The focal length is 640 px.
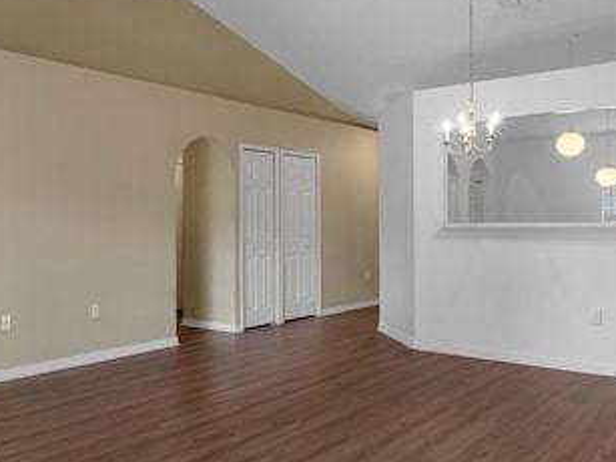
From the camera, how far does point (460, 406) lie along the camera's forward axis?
4462 mm

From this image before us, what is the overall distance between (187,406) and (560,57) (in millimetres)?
4864

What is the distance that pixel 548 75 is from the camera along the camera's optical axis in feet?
18.7

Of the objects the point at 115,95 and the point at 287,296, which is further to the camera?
the point at 287,296

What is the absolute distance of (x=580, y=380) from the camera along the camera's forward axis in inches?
207

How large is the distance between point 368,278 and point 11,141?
19.1 ft

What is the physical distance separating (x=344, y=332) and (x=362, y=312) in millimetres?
1660

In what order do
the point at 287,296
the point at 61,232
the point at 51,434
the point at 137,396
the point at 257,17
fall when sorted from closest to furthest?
the point at 51,434
the point at 137,396
the point at 61,232
the point at 257,17
the point at 287,296

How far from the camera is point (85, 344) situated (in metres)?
5.61

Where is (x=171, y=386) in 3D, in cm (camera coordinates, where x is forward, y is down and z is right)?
(485, 119, -105)

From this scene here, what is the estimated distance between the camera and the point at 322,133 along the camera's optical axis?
8625 millimetres

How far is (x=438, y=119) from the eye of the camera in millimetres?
6219

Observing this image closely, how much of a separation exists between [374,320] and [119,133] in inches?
159

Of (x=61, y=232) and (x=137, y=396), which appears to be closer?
(x=137, y=396)

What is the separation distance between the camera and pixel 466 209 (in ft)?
28.9

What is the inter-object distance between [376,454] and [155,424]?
53.3 inches

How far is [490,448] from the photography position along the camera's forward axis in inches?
144

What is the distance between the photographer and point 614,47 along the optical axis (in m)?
6.24

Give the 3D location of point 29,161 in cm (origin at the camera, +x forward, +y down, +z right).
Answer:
(512, -58, -233)

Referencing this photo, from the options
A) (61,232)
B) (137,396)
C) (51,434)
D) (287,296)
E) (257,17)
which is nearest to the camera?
(51,434)

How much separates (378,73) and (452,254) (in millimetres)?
2379

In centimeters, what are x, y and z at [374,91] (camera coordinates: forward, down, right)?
(782, -167, 76)

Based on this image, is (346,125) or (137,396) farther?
(346,125)
